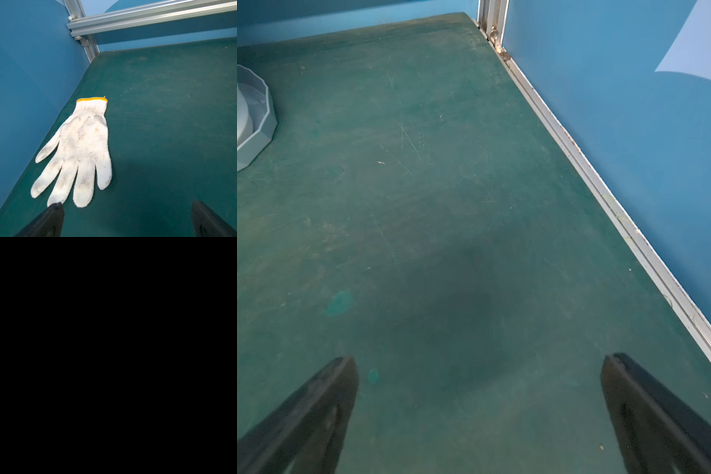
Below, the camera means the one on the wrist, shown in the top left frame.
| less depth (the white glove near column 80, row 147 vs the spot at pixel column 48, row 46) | the white glove near column 80, row 147 |
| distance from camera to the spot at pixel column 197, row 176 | 0.161 m |
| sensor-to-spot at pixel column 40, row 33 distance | 0.324 m |
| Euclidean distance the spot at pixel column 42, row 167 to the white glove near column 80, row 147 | 0.075 m |
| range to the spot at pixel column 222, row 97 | 0.221 m |
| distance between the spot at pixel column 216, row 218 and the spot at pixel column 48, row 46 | 0.408 m |
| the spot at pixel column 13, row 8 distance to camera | 0.274 m |
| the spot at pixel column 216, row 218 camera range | 0.066 m |
